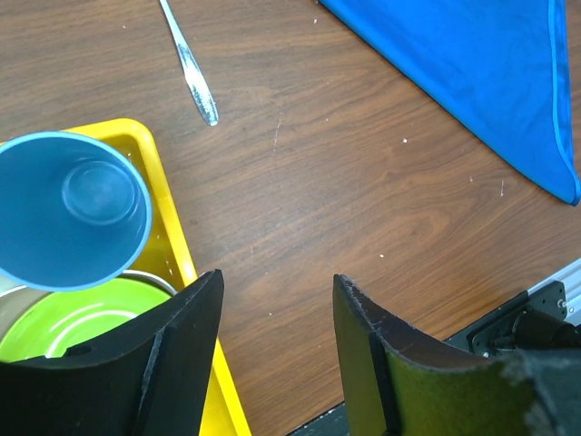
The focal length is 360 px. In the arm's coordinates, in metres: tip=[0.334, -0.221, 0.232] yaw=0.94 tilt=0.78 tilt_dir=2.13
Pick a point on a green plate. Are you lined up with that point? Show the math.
Green plate: pixel (64, 320)
Spot straight below the gripper: (209, 219)
Offset right in the image ≈ -0.115 m
Offset up in the image ≈ -0.063 m
Image right, in the arm's axes = (cos(yaw), sin(yaw)) = (cos(0.94), sin(0.94)) = (0.590, 0.808)
Image up, in the arm's axes = (-sin(yaw), cos(yaw)) = (-0.808, 0.590)
Move = offset right * image right + offset up * image up = -0.115 * (0.590, 0.808) + (-0.063) * (-0.808, 0.590) = (-0.017, -0.130) m
New position = tip + move = (0.334, -0.221) + (-0.017, -0.130) = (0.317, -0.351) m
Length of the move = sqrt((-0.017)^2 + (-0.130)^2) = 0.131 m
Lined up (within 0.02 m)? 0.131 >= 0.02, so no
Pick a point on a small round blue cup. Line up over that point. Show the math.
Small round blue cup: pixel (75, 202)
Spot straight below the gripper: (209, 219)
Offset right in the image ≈ -0.113 m
Offset up in the image ≈ 0.020 m
Image right, in the arm's axes = (cos(yaw), sin(yaw)) = (cos(0.94), sin(0.94)) = (0.590, 0.808)
Image up, in the arm's axes = (-sin(yaw), cos(yaw)) = (-0.808, 0.590)
Move = offset right * image right + offset up * image up = -0.113 * (0.590, 0.808) + 0.020 * (-0.808, 0.590) = (-0.083, -0.080) m
New position = tip + move = (0.334, -0.221) + (-0.083, -0.080) = (0.251, -0.301) m
Length of the move = sqrt((-0.083)^2 + (-0.080)^2) = 0.115 m
Lined up before the move (within 0.02 m)? 0.115 >= 0.02, so no
